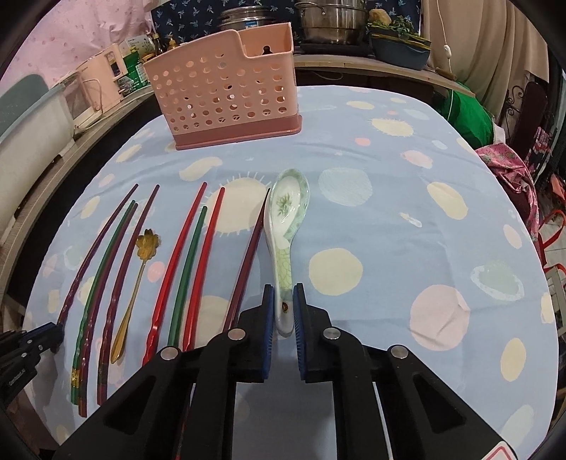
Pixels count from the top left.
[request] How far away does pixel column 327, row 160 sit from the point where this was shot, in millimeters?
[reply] 207 millimetres
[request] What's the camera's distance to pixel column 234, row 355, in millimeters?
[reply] 68 millimetres
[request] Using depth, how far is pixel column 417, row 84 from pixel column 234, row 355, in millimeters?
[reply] 897 millimetres
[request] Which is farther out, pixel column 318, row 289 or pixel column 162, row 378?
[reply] pixel column 318, row 289
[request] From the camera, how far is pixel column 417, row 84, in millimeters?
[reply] 529 millimetres
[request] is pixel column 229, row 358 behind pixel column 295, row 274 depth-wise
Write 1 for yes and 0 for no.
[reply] 0
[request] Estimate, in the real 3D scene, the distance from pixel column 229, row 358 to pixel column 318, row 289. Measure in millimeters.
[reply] 82 millimetres
